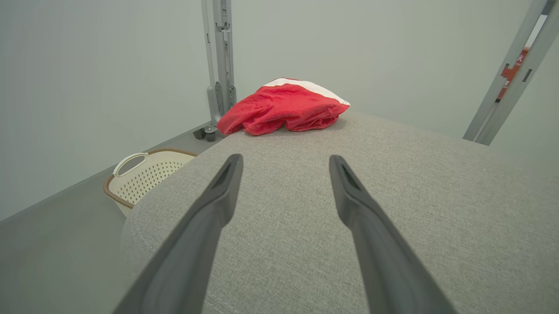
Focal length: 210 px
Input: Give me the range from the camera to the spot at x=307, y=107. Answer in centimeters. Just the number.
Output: 38.8
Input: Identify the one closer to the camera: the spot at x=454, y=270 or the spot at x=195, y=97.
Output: spot at x=454, y=270
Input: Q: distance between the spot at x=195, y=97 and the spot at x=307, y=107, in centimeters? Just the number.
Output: 70.0
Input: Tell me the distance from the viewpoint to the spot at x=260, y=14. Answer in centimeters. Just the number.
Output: 84.2
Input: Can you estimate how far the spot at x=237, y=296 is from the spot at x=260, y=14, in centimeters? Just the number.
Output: 93.8
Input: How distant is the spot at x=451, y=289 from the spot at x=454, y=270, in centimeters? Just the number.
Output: 2.1
